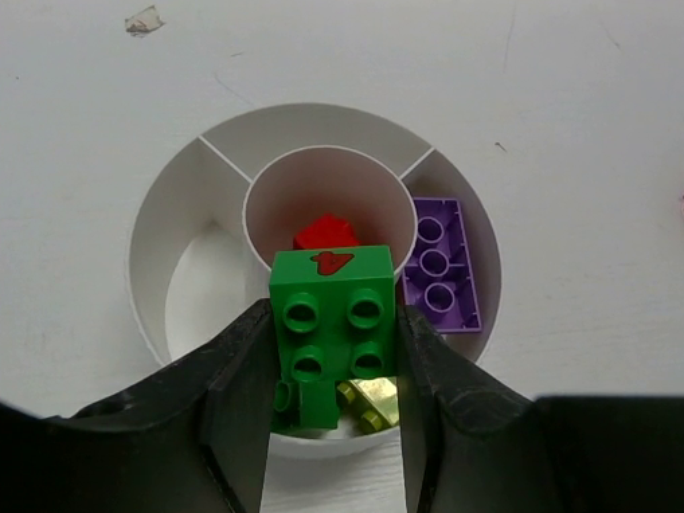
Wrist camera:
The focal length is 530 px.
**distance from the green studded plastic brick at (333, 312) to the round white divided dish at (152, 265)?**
12.1 centimeters

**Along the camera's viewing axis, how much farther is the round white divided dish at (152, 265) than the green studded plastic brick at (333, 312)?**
9.1 centimeters

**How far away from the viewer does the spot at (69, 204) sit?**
30.5 centimeters

